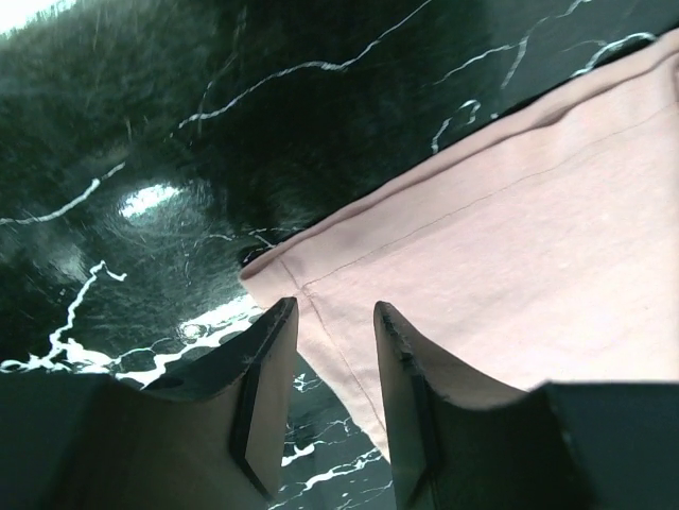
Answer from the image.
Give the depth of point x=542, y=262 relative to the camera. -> Somewhere near 7.8 in.
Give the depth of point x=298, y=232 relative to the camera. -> Somewhere near 6.3 in.
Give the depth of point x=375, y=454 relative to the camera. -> Somewhere near 10.0 in.
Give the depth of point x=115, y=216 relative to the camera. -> Somewhere near 5.6 in.
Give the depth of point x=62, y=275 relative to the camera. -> Somewhere near 5.8 in.
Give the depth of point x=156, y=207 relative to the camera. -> Somewhere near 5.6 in.
